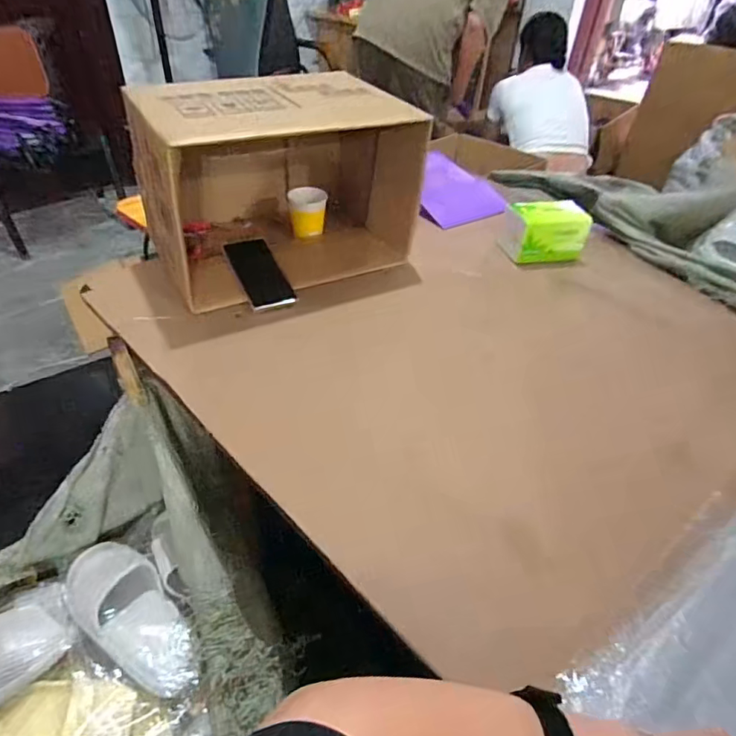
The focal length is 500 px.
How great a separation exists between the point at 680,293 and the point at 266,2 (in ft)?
7.519

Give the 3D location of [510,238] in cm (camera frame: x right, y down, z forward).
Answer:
(30.5, -27.3, 112.7)

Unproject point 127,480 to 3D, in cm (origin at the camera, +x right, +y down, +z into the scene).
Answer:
(-38.7, 18.2, 78.0)

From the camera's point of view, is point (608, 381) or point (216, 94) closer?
point (216, 94)

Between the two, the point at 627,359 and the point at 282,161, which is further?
the point at 282,161

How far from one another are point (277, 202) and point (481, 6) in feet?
5.503

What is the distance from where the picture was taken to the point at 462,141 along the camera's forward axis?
2247mm

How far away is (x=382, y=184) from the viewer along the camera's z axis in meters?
0.958

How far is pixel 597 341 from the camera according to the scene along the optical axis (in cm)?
91.2

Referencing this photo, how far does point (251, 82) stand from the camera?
0.875 metres

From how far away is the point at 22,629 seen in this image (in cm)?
63.8

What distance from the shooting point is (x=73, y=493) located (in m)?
0.745

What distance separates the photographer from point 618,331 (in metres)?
0.904

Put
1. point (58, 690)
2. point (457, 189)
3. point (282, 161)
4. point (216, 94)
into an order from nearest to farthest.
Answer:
point (58, 690)
point (216, 94)
point (282, 161)
point (457, 189)

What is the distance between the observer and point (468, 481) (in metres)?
0.766

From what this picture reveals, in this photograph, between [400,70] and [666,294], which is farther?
[400,70]

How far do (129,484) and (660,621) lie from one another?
73.3cm

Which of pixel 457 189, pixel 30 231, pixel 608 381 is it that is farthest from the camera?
pixel 30 231

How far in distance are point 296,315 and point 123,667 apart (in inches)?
21.92

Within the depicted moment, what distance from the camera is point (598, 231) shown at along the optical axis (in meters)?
1.172

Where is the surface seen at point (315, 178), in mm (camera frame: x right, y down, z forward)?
(-108, -378, 1051)

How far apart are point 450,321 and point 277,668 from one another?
55.6cm

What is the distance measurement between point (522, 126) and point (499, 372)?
2.107m
